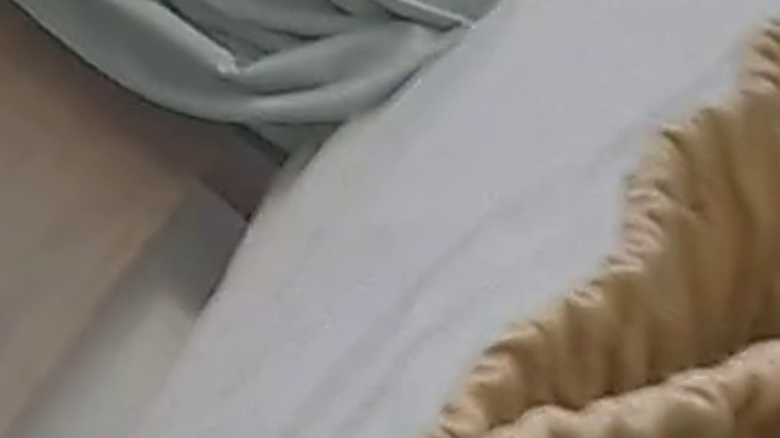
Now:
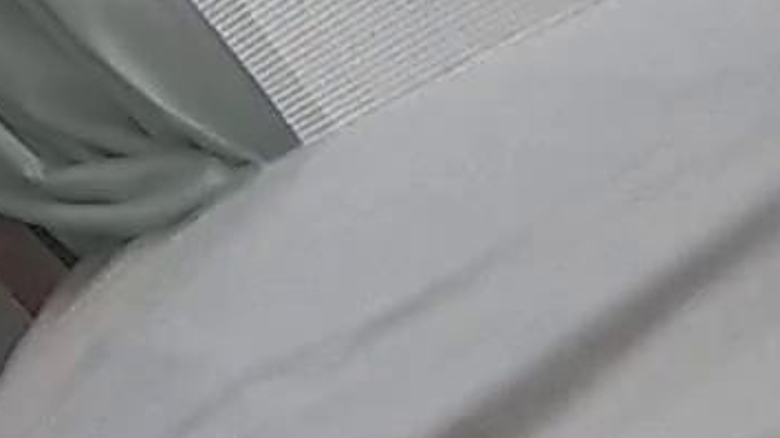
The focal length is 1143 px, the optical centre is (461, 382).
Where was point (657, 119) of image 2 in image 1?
out of view
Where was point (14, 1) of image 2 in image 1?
out of view
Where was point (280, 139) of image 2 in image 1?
out of view
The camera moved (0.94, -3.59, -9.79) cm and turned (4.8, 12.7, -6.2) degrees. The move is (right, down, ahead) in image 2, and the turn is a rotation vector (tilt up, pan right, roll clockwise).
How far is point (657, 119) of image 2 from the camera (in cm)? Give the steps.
Match in image 1: out of view, so can't triangulate
Depth ~ 69.1 cm
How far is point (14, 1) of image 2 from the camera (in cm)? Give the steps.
Match in image 1: out of view, so can't triangulate
Depth ~ 111.2 cm
